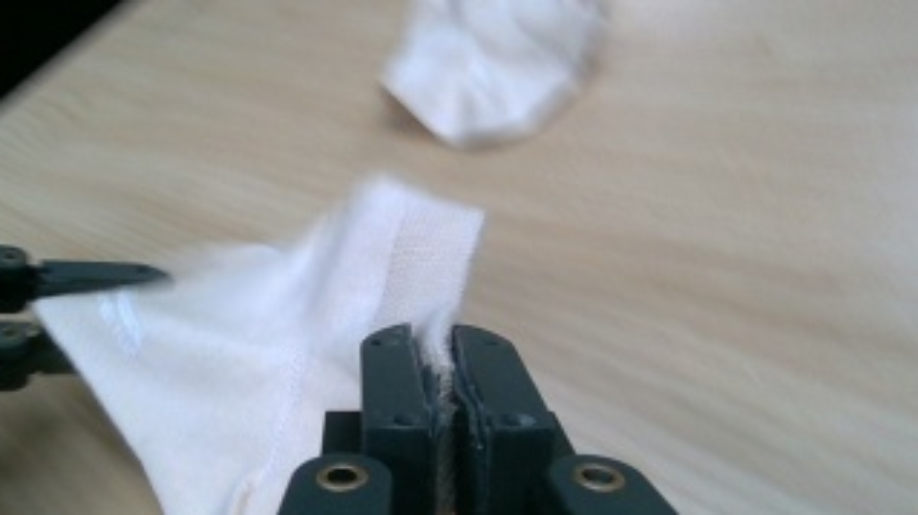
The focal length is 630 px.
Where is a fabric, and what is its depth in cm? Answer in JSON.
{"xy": [487, 64], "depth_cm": 24.6}
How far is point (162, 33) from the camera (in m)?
0.403
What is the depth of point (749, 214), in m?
0.176
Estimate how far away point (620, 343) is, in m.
0.166
